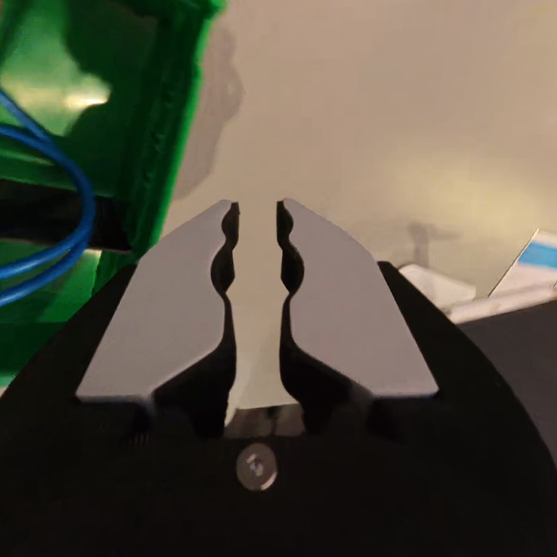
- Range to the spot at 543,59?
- Estimated at 0.380 meters.
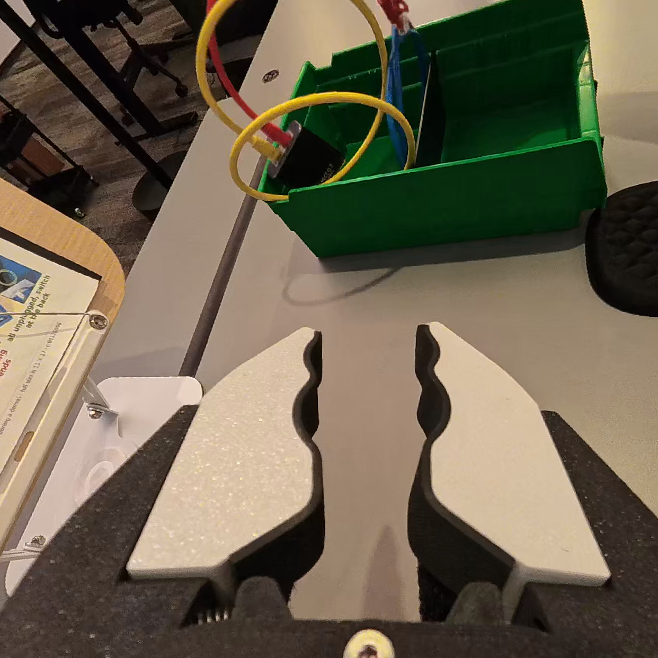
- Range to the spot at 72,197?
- Estimated at 2.431 meters.
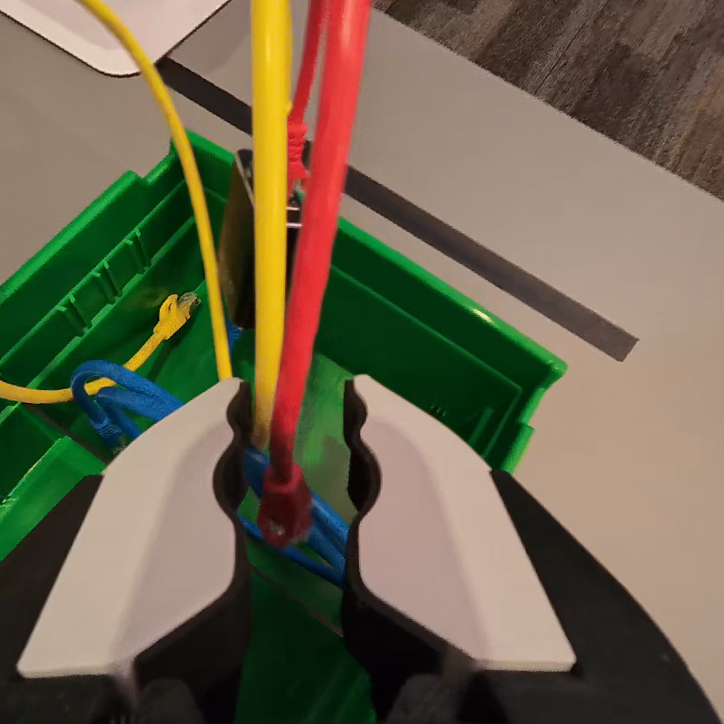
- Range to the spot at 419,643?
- Estimated at 0.064 meters.
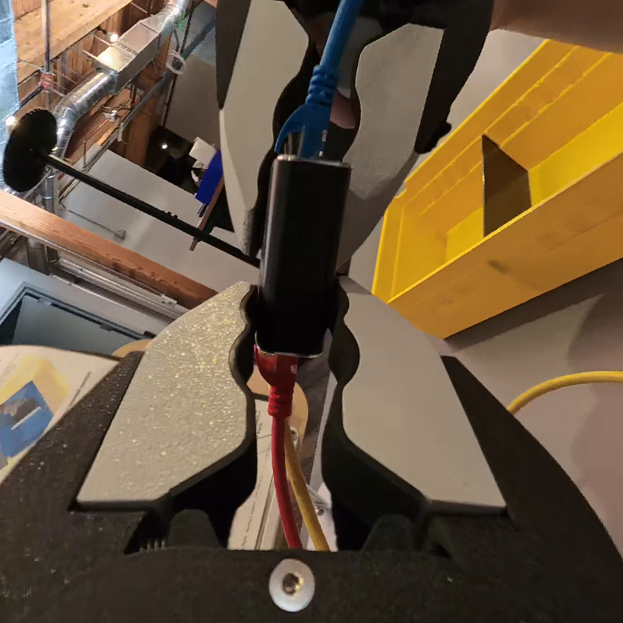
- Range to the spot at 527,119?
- Estimated at 0.436 meters.
